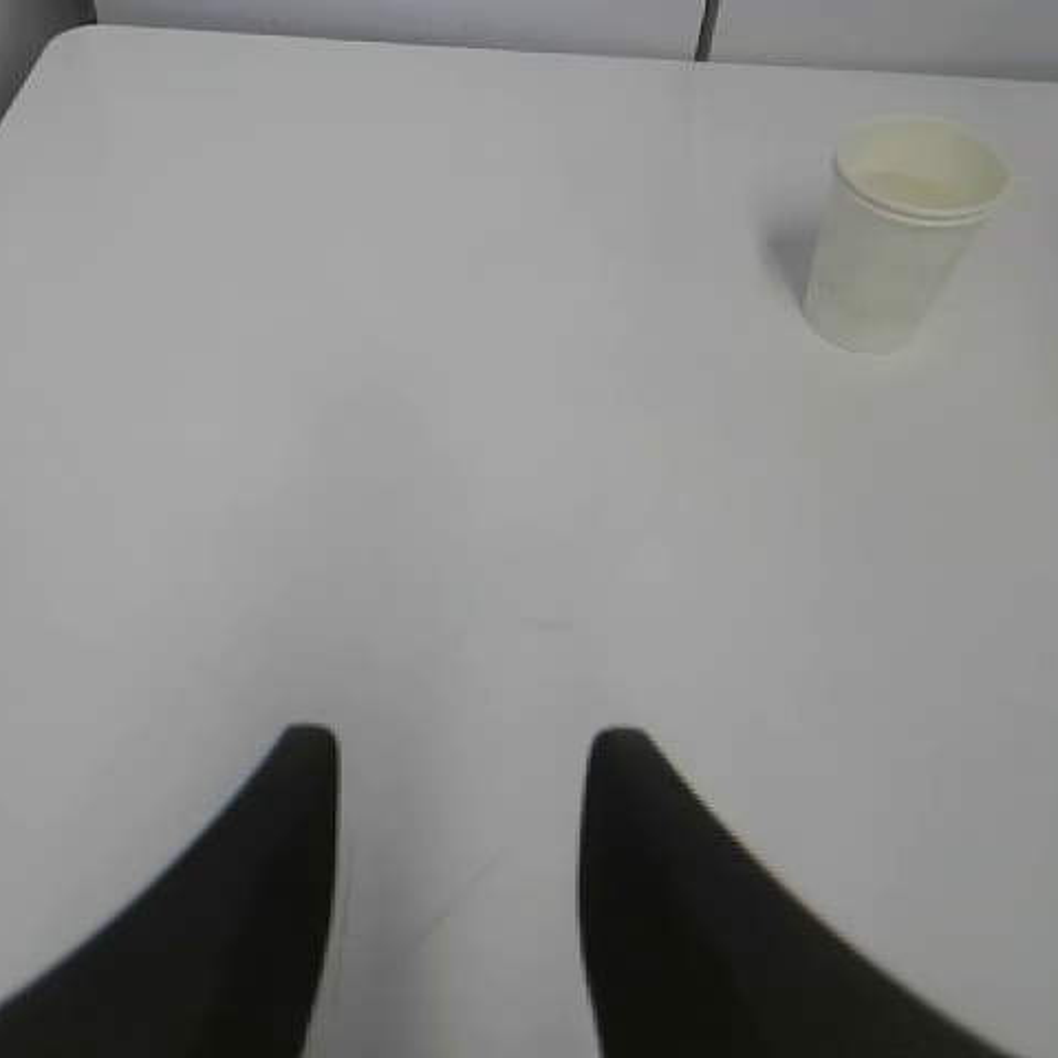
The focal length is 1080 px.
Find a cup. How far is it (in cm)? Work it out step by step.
Position in the image: (918, 186)
Opposite edges: (831, 192), (951, 267)
Size in pixels = √((951 - 831)² + (267 - 192)²) = 142 px
Real size ≈ 6.0 cm
Distance from the camera = focal length · real size / size in pixels = 1080 · 6.0 / 142 = 45.6 cm
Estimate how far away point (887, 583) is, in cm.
42.0
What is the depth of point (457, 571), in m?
0.42
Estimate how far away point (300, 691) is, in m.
0.39
